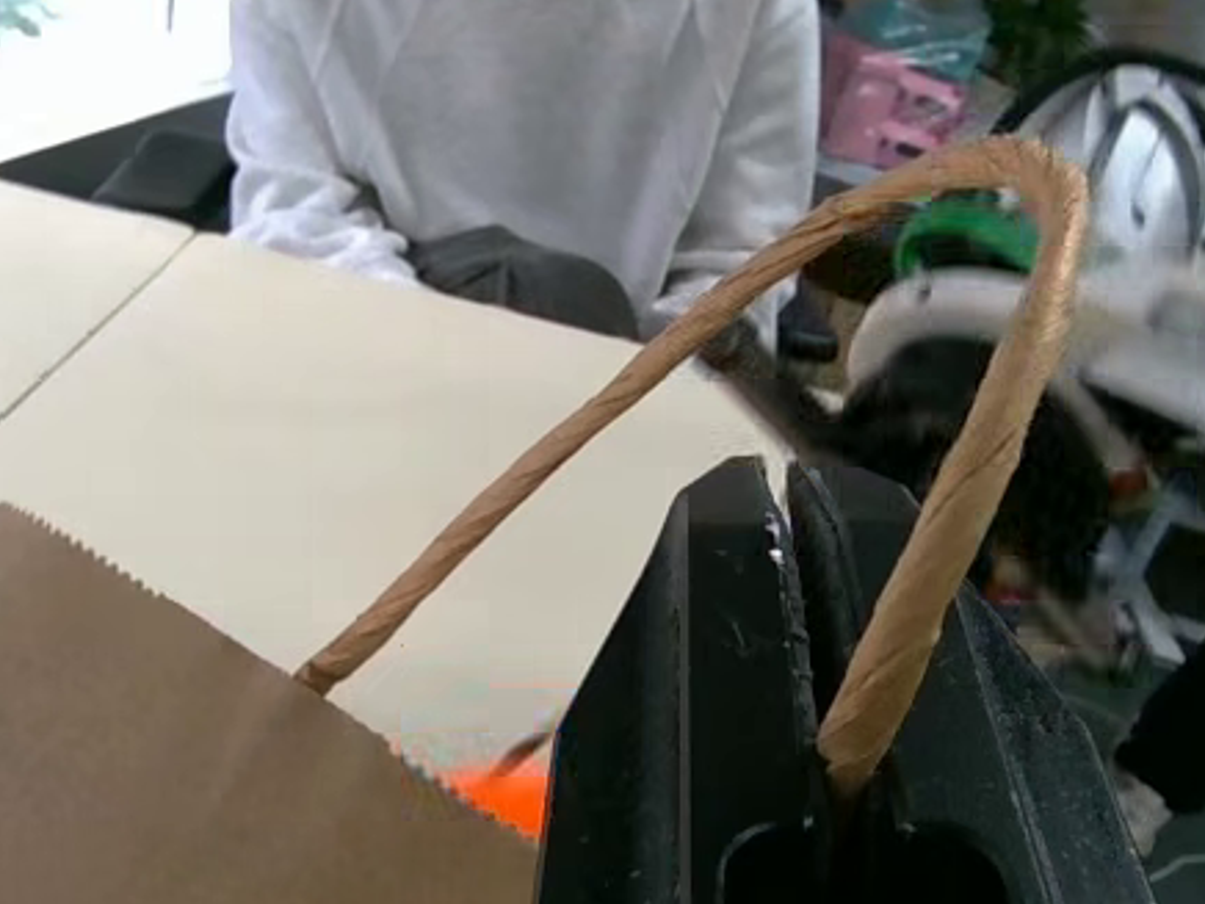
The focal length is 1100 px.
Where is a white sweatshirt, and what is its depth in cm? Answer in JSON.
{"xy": [601, 89], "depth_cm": 83.4}
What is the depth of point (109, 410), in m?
0.461
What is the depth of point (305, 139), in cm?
87.4
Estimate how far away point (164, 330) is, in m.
0.531
